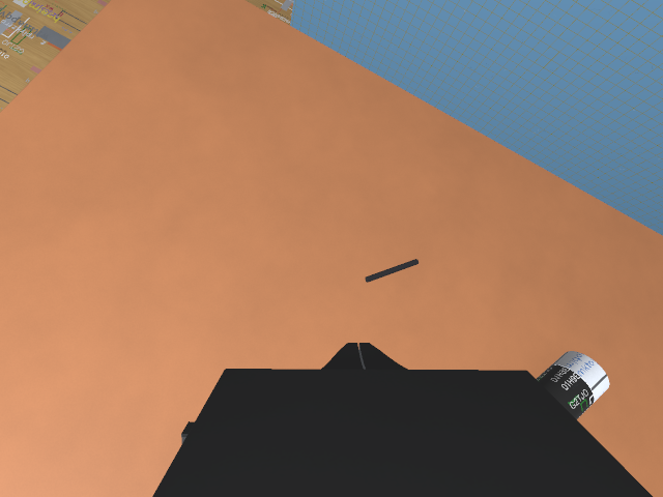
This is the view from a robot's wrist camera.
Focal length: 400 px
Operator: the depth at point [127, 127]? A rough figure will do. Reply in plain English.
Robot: Close to 28 centimetres.
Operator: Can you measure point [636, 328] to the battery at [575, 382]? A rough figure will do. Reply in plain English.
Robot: approx 11 centimetres
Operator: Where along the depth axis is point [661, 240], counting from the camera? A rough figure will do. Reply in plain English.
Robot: It's about 36 centimetres away.
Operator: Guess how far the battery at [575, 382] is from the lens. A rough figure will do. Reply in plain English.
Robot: About 26 centimetres from the camera.
